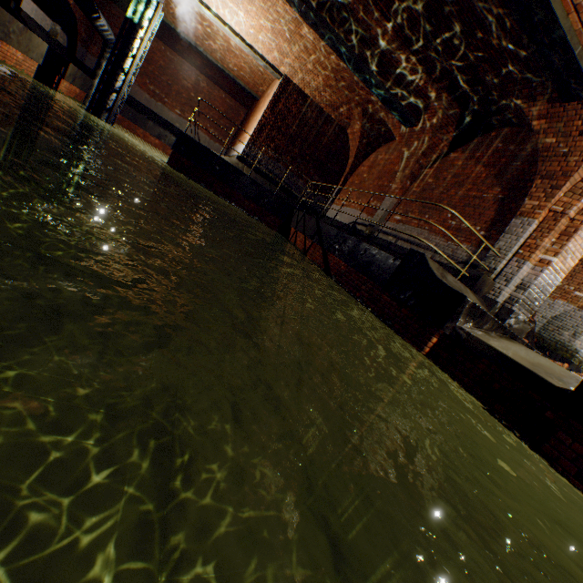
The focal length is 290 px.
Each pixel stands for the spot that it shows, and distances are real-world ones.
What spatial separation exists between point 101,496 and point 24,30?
12.3 metres

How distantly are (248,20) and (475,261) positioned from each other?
451 inches

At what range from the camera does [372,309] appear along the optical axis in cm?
608

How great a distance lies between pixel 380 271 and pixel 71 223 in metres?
11.6

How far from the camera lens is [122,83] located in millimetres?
10742

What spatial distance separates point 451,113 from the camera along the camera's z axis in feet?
28.1

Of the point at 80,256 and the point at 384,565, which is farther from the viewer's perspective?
the point at 80,256

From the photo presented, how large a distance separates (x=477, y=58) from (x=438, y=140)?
2902mm

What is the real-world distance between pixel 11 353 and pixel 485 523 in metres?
7.77

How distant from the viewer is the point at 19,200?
10008 millimetres

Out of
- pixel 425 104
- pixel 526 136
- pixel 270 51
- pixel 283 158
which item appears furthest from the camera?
pixel 283 158

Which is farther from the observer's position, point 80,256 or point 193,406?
point 80,256

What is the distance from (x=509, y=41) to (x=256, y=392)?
9.20m

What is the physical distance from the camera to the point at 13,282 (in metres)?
7.00

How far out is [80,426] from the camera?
15.7 feet

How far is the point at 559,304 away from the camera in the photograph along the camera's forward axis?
9.70 meters

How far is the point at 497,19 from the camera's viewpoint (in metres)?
5.40

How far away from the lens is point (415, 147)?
1000 centimetres

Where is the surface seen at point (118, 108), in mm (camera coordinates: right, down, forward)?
(-6690, -7078, 11297)

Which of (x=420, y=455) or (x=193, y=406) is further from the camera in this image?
(x=193, y=406)

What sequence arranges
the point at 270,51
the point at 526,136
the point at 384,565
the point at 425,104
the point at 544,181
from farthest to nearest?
the point at 270,51
the point at 425,104
the point at 526,136
the point at 544,181
the point at 384,565

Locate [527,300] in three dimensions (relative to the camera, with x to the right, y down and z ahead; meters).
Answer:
(4.94, 0.18, 6.09)

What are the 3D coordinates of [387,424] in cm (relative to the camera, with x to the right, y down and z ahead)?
(162, 225, 491)
